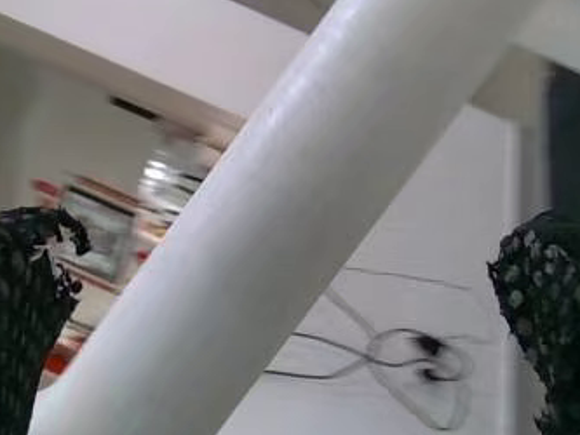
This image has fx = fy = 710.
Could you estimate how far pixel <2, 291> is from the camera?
7.4 cm
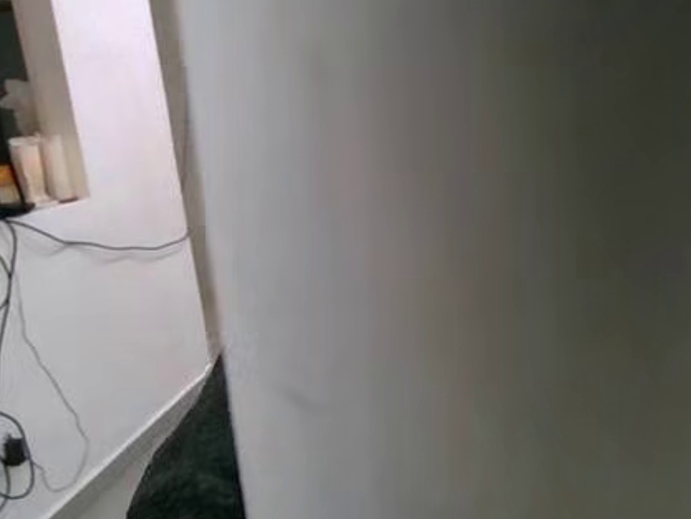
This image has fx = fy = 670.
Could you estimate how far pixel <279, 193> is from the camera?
5.7 cm
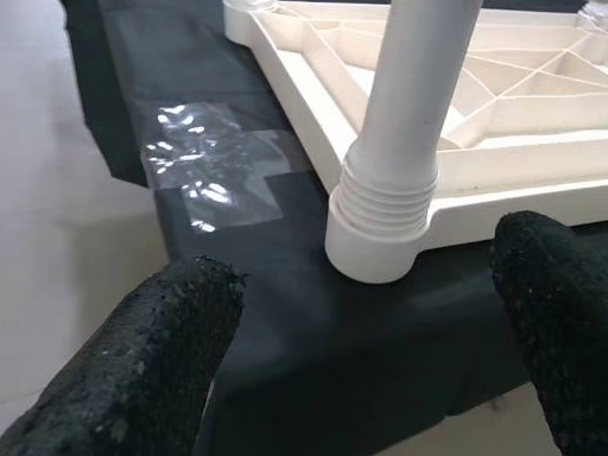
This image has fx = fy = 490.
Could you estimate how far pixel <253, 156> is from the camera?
36.3 cm
